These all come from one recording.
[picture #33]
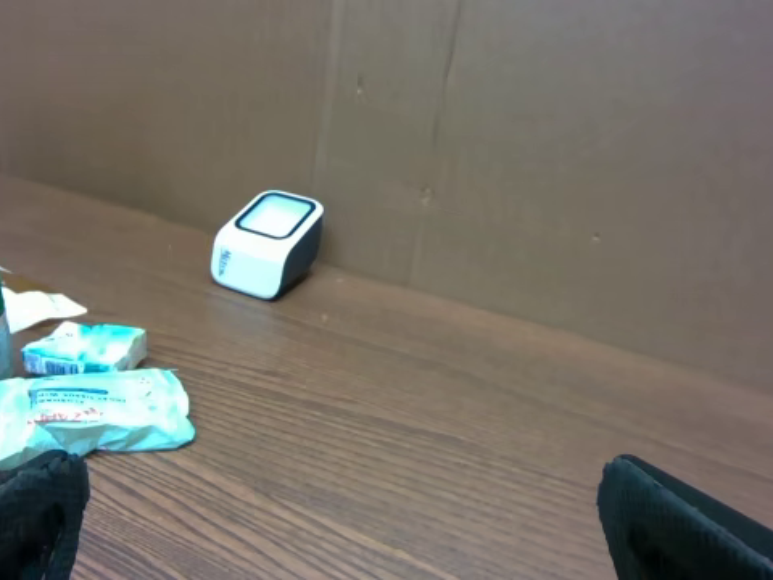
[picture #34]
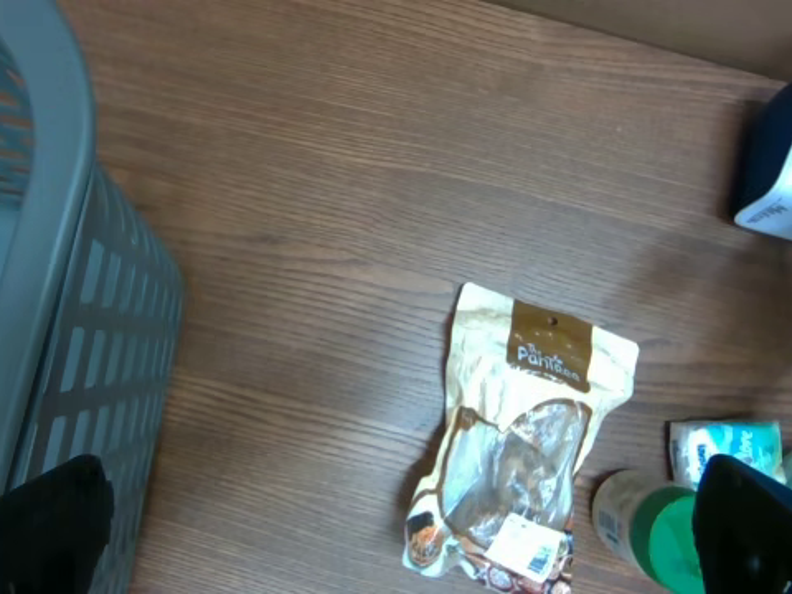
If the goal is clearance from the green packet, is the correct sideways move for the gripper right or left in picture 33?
Right.

